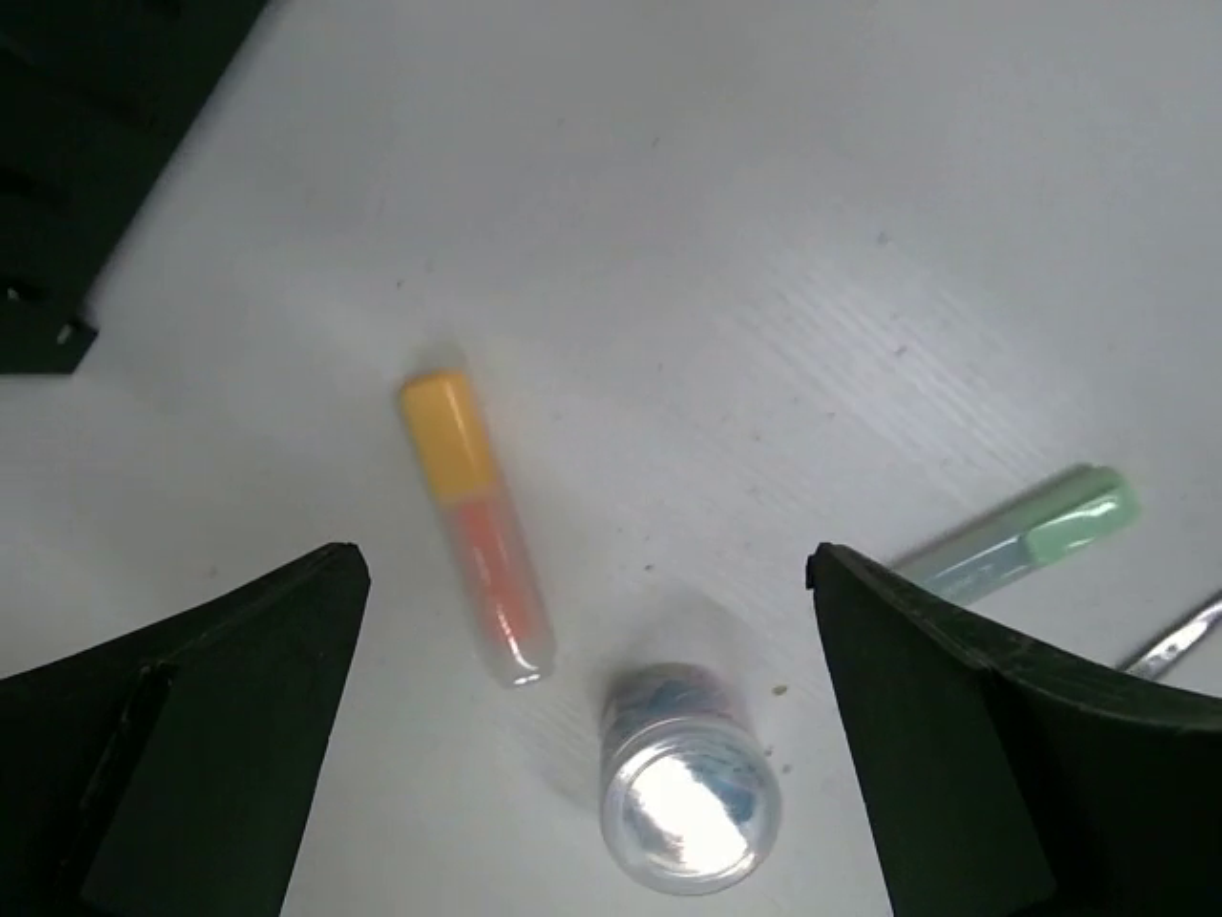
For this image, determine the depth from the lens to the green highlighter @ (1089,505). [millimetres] About 267 mm.
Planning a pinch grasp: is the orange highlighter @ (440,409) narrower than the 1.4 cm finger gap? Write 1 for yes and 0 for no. 0
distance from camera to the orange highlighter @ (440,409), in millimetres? About 257 mm.
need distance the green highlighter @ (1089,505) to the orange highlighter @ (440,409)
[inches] About 9.2 in.
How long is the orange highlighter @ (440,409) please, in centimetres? About 12.1 cm.
